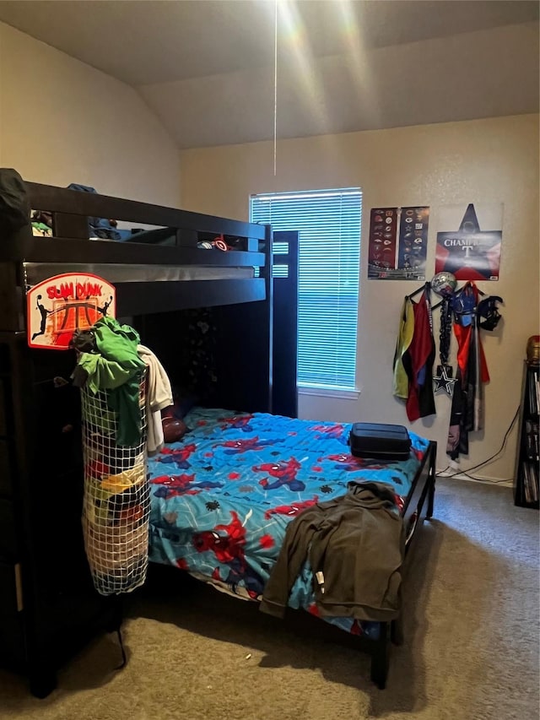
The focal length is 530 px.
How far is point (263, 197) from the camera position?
14.0ft

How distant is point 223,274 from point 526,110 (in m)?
2.23

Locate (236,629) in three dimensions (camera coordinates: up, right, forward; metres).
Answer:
(-1.13, -0.14, 2.22)

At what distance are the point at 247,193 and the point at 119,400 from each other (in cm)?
298

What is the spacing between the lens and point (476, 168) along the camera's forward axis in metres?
3.56

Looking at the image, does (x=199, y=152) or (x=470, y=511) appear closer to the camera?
(x=470, y=511)

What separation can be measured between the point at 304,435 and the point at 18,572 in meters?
1.82

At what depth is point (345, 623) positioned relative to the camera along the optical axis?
190 cm

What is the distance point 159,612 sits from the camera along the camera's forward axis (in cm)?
233

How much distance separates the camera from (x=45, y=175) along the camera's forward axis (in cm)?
312

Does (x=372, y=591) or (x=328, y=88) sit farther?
(x=328, y=88)

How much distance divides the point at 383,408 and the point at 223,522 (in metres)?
2.21

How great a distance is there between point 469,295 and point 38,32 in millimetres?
3069

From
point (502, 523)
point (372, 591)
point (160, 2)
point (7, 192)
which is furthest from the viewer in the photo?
point (502, 523)

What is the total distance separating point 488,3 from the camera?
2.65 m

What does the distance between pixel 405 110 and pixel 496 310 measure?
1477mm

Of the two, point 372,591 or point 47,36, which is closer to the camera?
point 372,591

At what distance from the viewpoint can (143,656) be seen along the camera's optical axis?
2062 mm

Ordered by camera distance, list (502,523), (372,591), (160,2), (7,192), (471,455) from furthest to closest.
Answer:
(471,455) > (502,523) > (160,2) > (372,591) > (7,192)

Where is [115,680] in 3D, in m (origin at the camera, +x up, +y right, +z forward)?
(-1.17, -0.57, 1.93)

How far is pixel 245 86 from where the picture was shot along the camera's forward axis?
3.62 meters

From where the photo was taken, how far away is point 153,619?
7.52 ft

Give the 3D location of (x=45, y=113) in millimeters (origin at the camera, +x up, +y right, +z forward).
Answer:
(1429, -1304, 3074)
